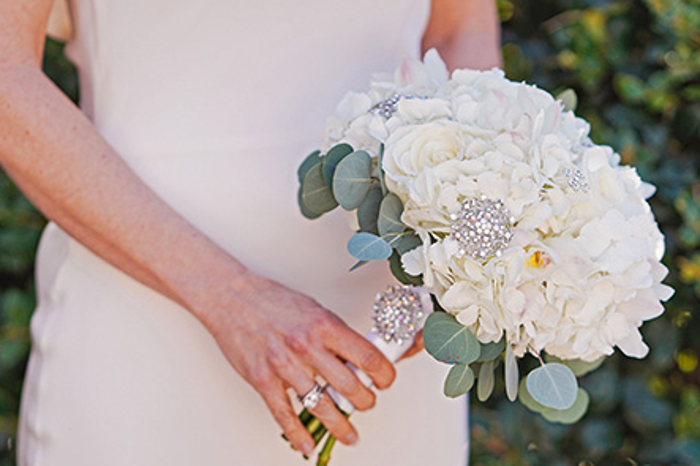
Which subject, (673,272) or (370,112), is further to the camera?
(673,272)

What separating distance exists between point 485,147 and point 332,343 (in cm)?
29

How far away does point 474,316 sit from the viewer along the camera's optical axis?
109 centimetres

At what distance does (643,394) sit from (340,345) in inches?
51.5

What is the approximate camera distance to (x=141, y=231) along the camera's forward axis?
1.26m

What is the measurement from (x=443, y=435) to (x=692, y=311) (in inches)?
38.3

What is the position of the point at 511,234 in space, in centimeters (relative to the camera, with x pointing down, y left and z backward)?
(0, -17, -107)

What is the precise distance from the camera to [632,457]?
7.72ft

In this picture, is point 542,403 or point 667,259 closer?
point 542,403

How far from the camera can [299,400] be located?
124 centimetres

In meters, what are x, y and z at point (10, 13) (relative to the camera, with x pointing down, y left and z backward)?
(-0.26, 0.40, -1.23)

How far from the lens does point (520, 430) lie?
2.33m

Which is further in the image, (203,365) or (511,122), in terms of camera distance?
(203,365)

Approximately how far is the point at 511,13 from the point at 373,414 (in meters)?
1.23

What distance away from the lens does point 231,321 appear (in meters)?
1.24

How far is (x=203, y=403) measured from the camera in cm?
137

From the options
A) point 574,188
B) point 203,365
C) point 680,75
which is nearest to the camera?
point 574,188

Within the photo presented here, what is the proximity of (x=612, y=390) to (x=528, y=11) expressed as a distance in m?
0.87

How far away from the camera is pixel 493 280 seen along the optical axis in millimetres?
1072

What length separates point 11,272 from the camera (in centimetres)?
226

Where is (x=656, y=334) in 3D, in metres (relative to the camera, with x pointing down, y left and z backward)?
(0.22, -0.67, -2.27)

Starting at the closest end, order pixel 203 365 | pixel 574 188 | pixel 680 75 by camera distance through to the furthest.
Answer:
pixel 574 188 → pixel 203 365 → pixel 680 75

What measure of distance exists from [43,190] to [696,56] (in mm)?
1478
